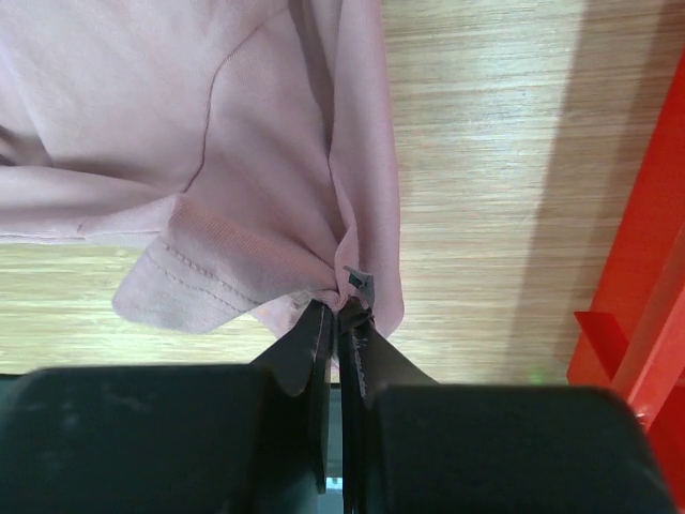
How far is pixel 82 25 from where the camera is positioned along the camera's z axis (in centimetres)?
17.0

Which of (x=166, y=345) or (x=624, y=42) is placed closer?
(x=624, y=42)

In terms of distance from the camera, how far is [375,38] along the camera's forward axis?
0.16 metres

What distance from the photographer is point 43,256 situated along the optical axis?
24.9 cm

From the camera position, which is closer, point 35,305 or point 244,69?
point 244,69

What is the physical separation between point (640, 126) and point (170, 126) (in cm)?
20.7

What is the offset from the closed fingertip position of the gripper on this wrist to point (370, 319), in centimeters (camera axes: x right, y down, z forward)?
(1.1, 0.0, -2.8)

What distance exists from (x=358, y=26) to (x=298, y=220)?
0.268 ft

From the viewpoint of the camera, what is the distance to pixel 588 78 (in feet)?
0.56

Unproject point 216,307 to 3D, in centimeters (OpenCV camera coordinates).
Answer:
(-6.0, 2.4, 19.6)

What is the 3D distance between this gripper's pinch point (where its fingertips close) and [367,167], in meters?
0.06

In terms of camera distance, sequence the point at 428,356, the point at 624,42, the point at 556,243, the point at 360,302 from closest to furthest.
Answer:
the point at 360,302
the point at 624,42
the point at 556,243
the point at 428,356

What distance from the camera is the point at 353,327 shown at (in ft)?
0.38

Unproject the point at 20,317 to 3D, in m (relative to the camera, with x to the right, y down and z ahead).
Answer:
(-0.218, 0.041, 0.280)

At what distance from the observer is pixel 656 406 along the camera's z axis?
158mm

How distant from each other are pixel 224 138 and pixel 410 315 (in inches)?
5.54

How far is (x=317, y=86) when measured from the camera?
17.7 cm

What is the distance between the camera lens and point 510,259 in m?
0.22

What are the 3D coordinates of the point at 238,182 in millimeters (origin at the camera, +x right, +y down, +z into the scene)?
(-49, -34, 193)

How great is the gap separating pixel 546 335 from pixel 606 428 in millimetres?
238

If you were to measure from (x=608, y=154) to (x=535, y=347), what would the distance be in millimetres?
120

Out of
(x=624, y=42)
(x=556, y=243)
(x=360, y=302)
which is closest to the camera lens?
(x=360, y=302)

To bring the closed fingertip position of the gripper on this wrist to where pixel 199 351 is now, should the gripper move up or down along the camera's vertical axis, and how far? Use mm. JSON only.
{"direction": "down", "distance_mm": 46}

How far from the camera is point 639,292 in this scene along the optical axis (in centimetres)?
17.8

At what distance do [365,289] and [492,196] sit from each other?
90mm

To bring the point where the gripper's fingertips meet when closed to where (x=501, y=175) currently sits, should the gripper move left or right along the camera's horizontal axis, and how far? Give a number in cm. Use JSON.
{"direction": "right", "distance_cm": 7.6}

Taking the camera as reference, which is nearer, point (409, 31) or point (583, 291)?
point (409, 31)
